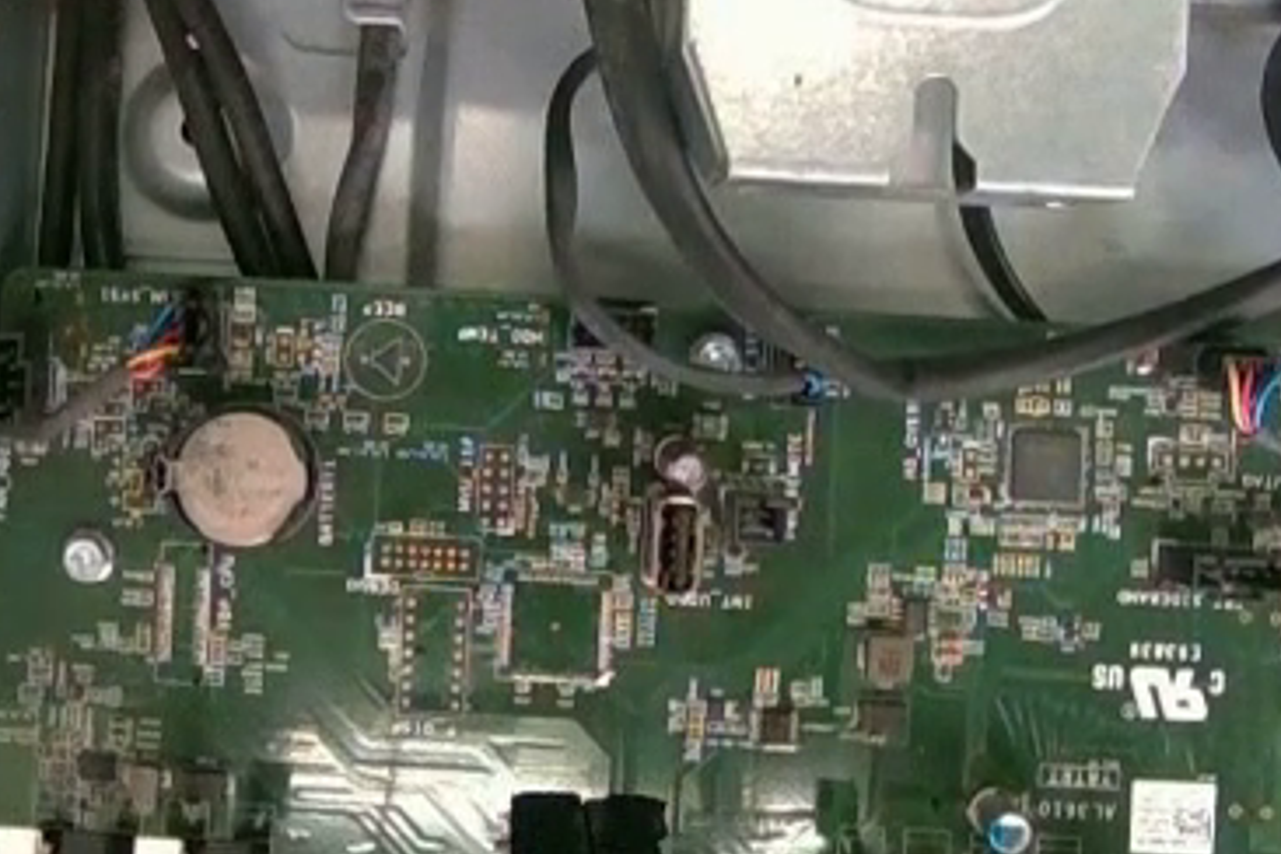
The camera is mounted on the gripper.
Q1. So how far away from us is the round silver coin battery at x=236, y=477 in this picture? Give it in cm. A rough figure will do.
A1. 21

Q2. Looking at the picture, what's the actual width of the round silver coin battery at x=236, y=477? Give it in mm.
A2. 22

